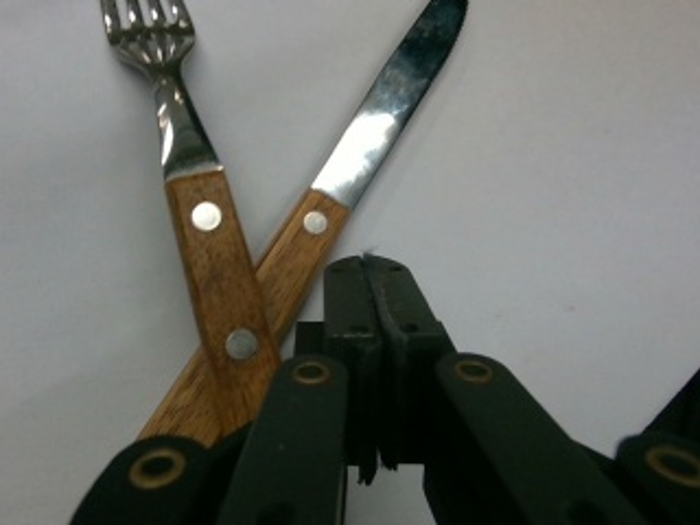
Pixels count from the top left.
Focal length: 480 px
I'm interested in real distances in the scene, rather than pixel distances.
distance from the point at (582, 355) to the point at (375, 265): 6.9 cm
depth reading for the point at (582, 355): 13.0 cm
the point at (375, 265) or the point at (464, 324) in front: the point at (375, 265)
